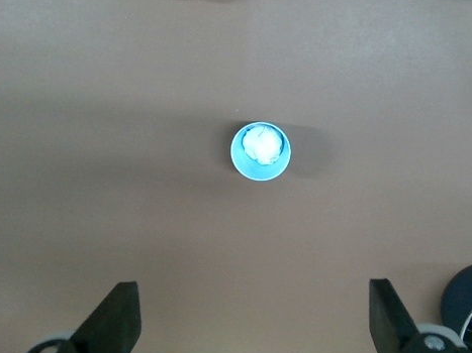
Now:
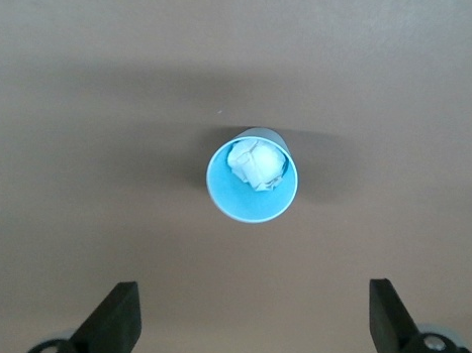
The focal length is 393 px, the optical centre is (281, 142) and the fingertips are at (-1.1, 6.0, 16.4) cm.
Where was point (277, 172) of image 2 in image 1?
[276, 152]
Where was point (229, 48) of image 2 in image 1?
[245, 67]
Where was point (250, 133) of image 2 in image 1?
[258, 123]
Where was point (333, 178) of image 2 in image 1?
[314, 158]
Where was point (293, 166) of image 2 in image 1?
[288, 145]
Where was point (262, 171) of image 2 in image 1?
[266, 151]
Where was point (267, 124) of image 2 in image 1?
[269, 120]
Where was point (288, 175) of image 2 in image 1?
[283, 153]
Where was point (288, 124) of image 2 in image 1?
[284, 120]
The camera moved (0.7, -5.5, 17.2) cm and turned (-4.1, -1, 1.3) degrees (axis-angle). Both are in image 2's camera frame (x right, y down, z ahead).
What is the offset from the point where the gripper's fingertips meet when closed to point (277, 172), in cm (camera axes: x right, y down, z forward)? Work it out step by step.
Match in image 1: (276, 152)
Lens distortion: small
Without the rotation = (276, 152) rotated by (4.1, 1, -1.3) degrees = (283, 124)
Parallax in y = 124 − 172 = -48 px
Pixels from centre = 124 − 142 = -18 px
Depth = (focal length × move down − pixels from centre × move ahead) / parallax = (393 × (-5.5) − (-18) × 17.2) / (-48) = (-2161.5 − (-309.6)) / (-48) = -1851.9 / (-48) = 38.6 cm
Right of the camera = (x − centre x) × depth / focal length = (277 − 281) × 38.6 / 393 = -0.4 cm
Down from the camera = (y − centre y) × depth / focal length = (172 − 142) × 38.6 / 393 = 2.9 cm
Offset = (right, down, depth) − fingertips = (-0.4, 2.9, 38.6) − (-1.1, 6.0, 16.4) = (0.7, -3.1, 22.2) cm
Between the fingers? no
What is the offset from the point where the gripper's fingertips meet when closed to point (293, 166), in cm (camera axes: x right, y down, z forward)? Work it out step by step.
Match in image 1: (288, 145)
Lens distortion: small
Without the rotation = (288, 145) rotated by (4.1, 1, -1.3) degrees = (295, 117)
Parallax in y = 117 − 166 = -49 px
Pixels from centre = 117 − 142 = -25 px
Depth = (focal length × move down − pixels from centre × move ahead) / parallax = (393 × (-5.5) − (-25) × 17.2) / (-49) = (-2161.5 − (-430)) / (-49) = -1731.5 / (-49) = 35.3 cm
Right of the camera = (x − centre x) × depth / focal length = (293 − 281) × 35.3 / 393 = 1.1 cm
Down from the camera = (y − centre y) × depth / focal length = (166 − 142) × 35.3 / 393 = 2.2 cm
Offset = (right, down, depth) − fingertips = (1.1, 2.2, 35.3) − (-1.1, 6.0, 16.4) = (2.2, -3.8, 18.9) cm
Between the fingers? no
